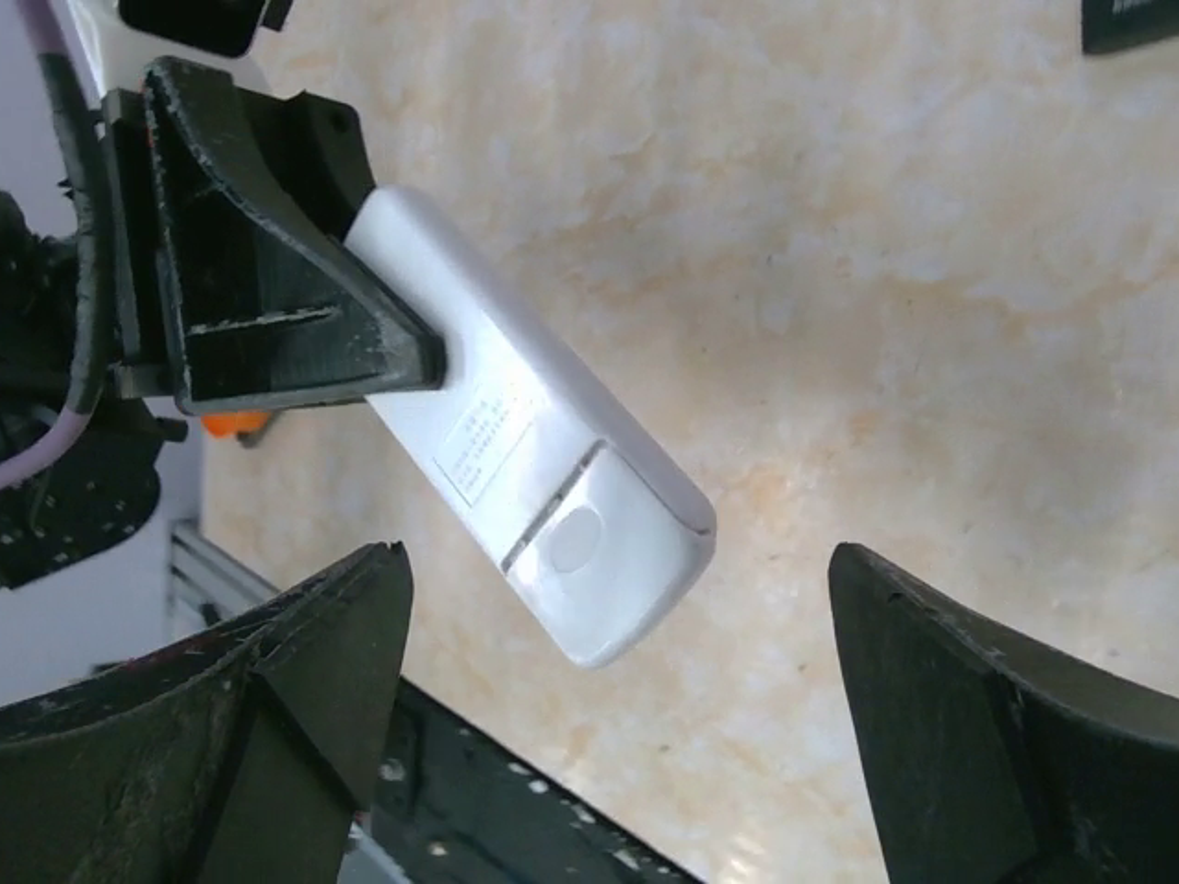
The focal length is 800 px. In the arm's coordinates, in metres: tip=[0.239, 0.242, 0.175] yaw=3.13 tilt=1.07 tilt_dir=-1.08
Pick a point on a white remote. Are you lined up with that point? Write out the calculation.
White remote: at (588, 516)
Going straight down, the gripper lands at: (710, 543)
Offset right in the image ≈ -0.029 m
Offset up in the image ≈ 0.005 m
Image right, in the arm's axes = (cos(yaw), sin(yaw)) = (cos(3.13), sin(3.13)) = (-1.000, 0.012)
Image up, in the arm's axes = (-sin(yaw), cos(yaw)) = (-0.012, -1.000)
Move = offset right × image right + offset up × image up = -0.029 × (-1.000, 0.012) + 0.005 × (-0.012, -1.000) = (0.029, -0.005) m
New position = tip + move = (0.239, 0.242) + (0.029, -0.005) = (0.268, 0.237) m
Distance to move = √(0.029² + (-0.005)²) = 0.029 m
Lined up (within 0.02 m)? 0.029 ≥ 0.02, so no
